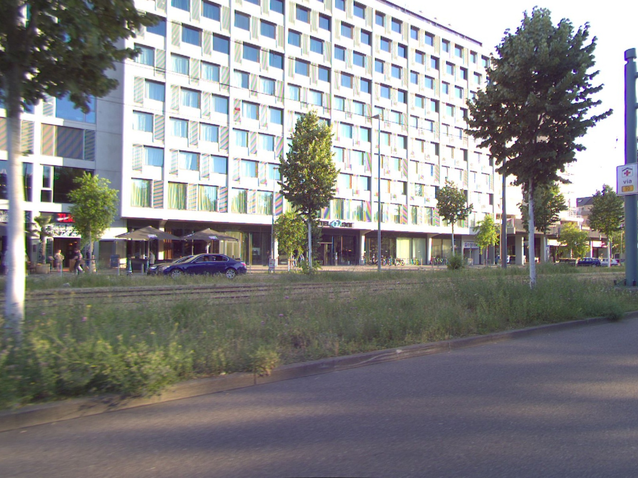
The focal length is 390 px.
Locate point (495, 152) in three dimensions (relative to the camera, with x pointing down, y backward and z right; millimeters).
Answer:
(-2137, -9952, 4529)

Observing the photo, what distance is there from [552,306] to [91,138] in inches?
1470

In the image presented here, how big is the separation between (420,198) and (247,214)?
77.9ft

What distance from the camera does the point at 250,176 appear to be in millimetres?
39407

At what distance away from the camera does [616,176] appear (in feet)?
39.4

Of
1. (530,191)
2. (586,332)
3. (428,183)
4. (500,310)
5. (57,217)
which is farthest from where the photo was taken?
(428,183)

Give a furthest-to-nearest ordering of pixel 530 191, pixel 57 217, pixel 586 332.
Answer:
pixel 57 217
pixel 530 191
pixel 586 332

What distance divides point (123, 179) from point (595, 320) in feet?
113

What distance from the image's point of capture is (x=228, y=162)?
38111 mm

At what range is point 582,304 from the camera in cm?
834

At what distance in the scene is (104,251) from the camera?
35141 millimetres

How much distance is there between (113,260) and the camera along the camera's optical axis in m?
33.7

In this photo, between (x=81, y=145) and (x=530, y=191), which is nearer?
(x=530, y=191)

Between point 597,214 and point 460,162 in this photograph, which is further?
point 460,162

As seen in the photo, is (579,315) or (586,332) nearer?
(586,332)

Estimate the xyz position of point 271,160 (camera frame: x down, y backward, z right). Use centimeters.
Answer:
(-777, -4071, -488)

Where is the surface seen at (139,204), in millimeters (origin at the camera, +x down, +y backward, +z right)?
(-2814, -34206, -15331)

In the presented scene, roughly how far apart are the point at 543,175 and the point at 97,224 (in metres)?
26.8

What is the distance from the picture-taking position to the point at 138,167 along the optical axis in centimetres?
3438

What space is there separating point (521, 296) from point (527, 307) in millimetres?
312

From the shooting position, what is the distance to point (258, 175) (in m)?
39.7

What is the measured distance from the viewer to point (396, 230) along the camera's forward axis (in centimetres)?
5167

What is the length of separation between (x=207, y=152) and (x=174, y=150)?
115 inches
